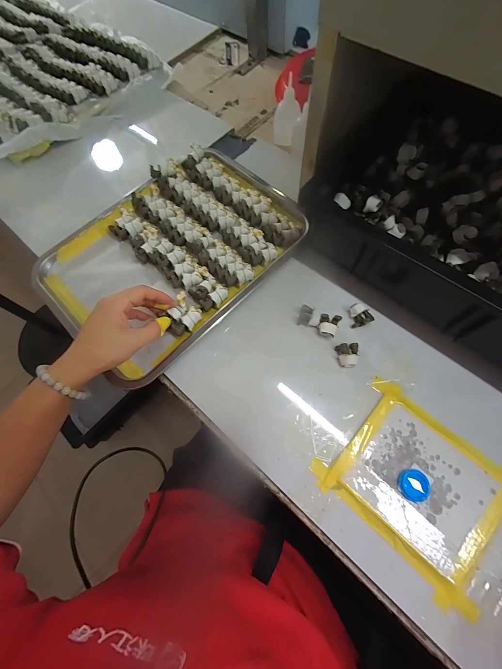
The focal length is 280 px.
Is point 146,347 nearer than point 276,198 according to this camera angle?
Yes

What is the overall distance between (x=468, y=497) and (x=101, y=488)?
1162mm

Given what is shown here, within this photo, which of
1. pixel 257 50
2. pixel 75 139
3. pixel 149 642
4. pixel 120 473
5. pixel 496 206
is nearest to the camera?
pixel 149 642

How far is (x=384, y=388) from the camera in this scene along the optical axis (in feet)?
1.082

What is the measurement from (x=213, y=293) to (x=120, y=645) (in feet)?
1.035

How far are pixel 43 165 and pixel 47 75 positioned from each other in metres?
0.201

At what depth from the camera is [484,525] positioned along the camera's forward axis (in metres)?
0.278

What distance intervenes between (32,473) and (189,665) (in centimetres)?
24.0

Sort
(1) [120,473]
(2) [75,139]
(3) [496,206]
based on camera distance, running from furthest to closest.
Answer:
1. (1) [120,473]
2. (2) [75,139]
3. (3) [496,206]

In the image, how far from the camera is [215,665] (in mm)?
194

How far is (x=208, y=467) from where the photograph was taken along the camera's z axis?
486 mm

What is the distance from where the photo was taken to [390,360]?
33.8 centimetres

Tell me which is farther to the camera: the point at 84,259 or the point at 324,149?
the point at 84,259

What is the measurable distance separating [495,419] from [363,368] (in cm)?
14.7

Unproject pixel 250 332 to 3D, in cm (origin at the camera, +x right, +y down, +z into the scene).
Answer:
(-0.1, -0.3, 37.0)

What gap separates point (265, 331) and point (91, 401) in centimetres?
99.2

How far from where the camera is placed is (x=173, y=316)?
0.357 meters

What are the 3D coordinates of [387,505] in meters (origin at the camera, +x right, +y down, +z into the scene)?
(0.140, 0.175, 0.287)

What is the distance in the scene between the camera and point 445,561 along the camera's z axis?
0.267m

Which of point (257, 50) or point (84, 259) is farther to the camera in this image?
point (257, 50)

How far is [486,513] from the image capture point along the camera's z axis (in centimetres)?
28.1

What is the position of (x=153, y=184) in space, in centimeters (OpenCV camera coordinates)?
(-15.3, -23.7, 44.2)

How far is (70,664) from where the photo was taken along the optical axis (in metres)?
0.170
